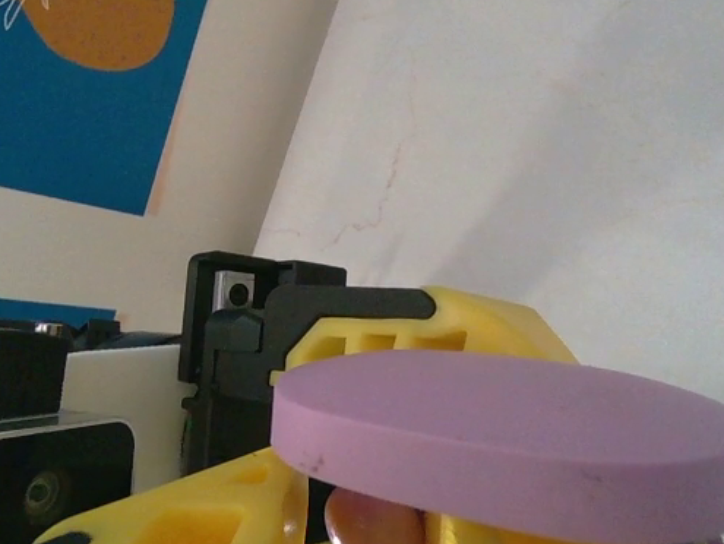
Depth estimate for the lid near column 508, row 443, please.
Around 0.056 m.
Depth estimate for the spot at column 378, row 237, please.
Around 0.562 m.
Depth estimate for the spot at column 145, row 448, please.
Around 0.135 m.
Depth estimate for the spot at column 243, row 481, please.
Around 0.079 m.
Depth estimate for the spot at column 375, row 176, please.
Around 0.579 m.
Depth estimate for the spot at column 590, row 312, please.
Around 0.391 m.
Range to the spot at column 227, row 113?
Around 0.702 m.
